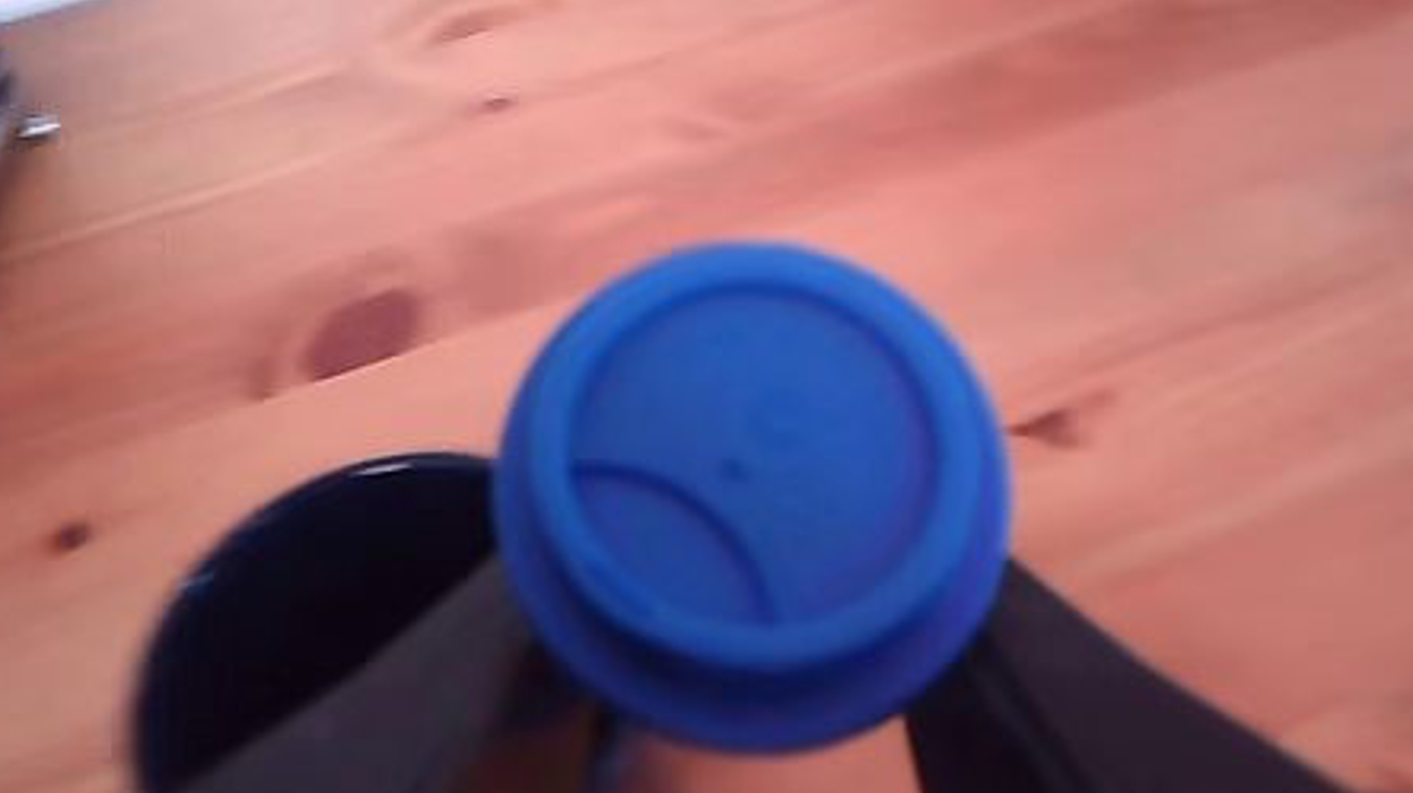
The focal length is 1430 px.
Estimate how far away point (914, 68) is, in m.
0.474
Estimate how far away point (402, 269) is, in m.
0.429
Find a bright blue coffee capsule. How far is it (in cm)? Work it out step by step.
Position in the image: (755, 492)
Edge pixels: (572, 316), (936, 680)
Apparent size = √((936 - 572)² + (680 - 316)²) = 515 px
True size ≈ 3.5 cm
Distance = focal length · true size / apparent size = 1430 · 3.5 / 515 = 9.7 cm
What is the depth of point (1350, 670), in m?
0.308
